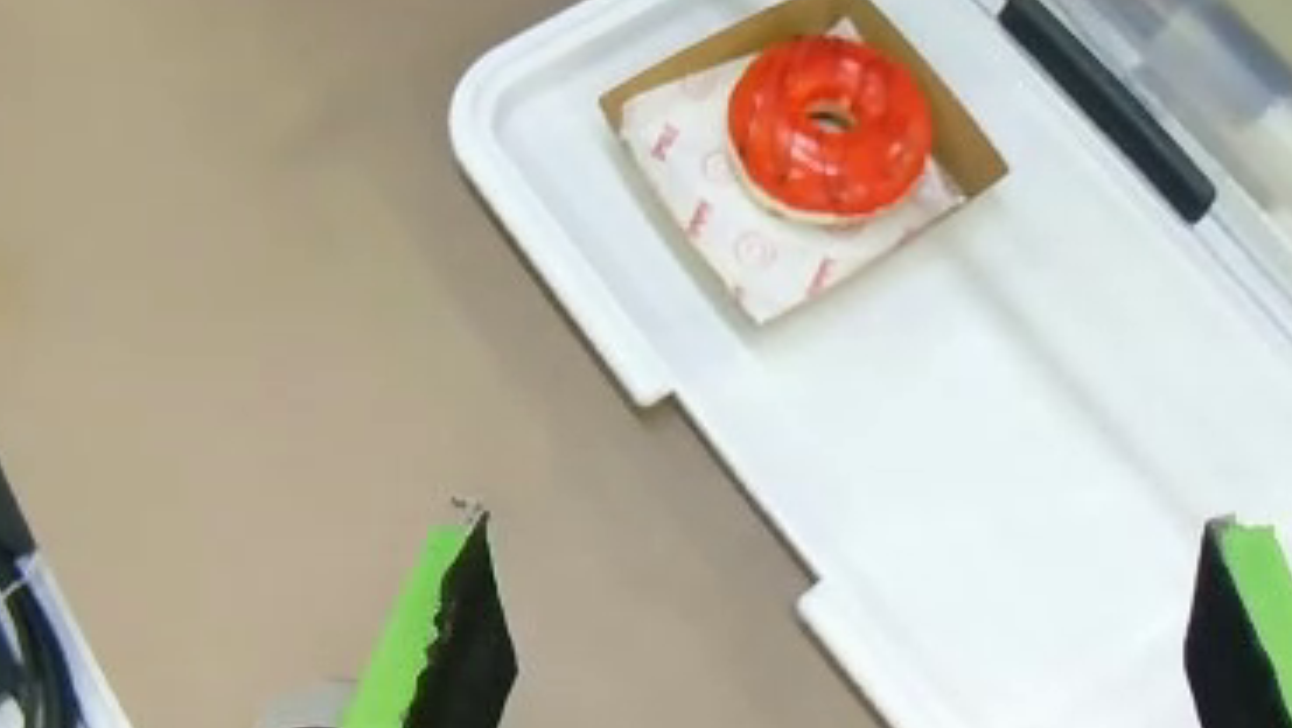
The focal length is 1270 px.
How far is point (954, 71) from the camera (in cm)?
61.9
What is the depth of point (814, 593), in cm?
47.8
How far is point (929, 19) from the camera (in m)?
0.630
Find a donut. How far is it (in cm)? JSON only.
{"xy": [831, 131], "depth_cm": 56.4}
